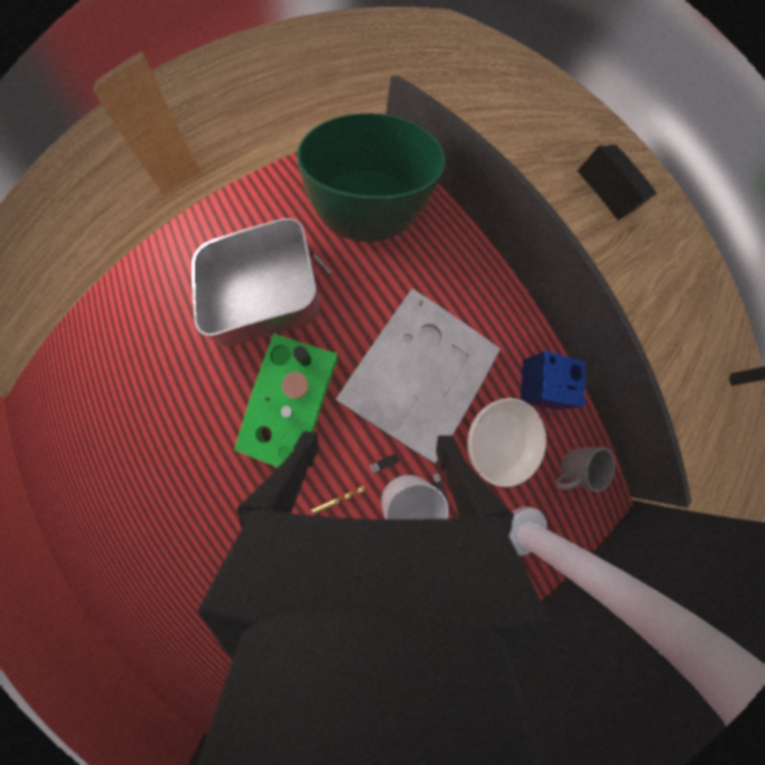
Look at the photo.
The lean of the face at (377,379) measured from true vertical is 90°.
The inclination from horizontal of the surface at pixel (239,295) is 0°.
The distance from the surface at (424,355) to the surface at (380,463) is 17.9 centimeters.
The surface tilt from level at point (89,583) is 0°.
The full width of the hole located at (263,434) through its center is 2.6 centimeters.
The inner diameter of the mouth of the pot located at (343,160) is 22.6 centimeters.
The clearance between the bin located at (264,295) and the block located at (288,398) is 0.9 centimeters.
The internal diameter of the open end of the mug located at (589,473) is 6.9 centimeters.
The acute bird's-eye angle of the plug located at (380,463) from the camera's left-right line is 24°.
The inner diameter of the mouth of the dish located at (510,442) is 13.4 centimeters.
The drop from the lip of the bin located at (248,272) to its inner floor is 6.6 centimeters.
